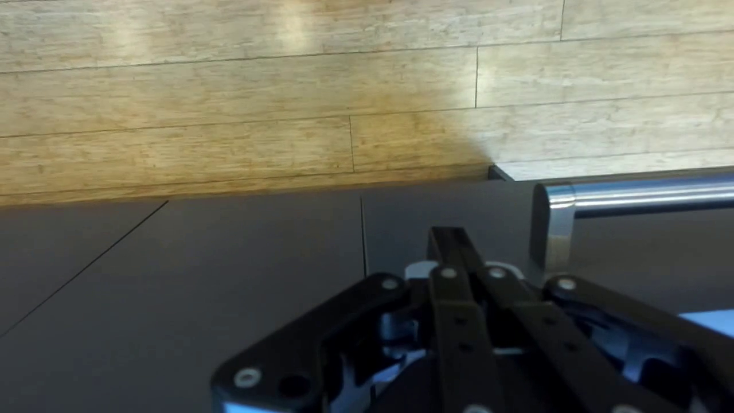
How do the point at (72, 298) and the point at (176, 69) compare, which is closer to the camera? Answer in a sentence.
In this photo, of the point at (72, 298) and the point at (176, 69), the one closer to the camera is the point at (72, 298).
Tell me how far into the scene the point at (301, 246) sits, measured from the camera. Give it in inches. Answer in a sentence.
The z-distance from the camera to the point at (301, 246) is 26.4 in.
What is the Euclidean distance between the point at (72, 298) and the point at (301, 246)? Give it in inches. Answer in a sentence.
Going straight from the point at (72, 298) to the point at (301, 246) covers 12.3 in.
Give me the difference in range between the point at (424, 100) and the point at (308, 268), the first being farther. Give it in inches. Answer in a sentence.
Relative to the point at (308, 268), the point at (424, 100) is further back by 14.9 in.
What's the spatial distance between the point at (308, 268) and the point at (334, 169)? Give it in inches. Answer in a sentence.
Measured in 3D, the distance from the point at (308, 268) to the point at (334, 169) is 18.2 in.
Give me the direct distance from the point at (424, 100) to the point at (176, 69). Give it in inches. Answer in a sentence.
In the real scene, the point at (424, 100) and the point at (176, 69) are separated by 22.0 in, point to point.
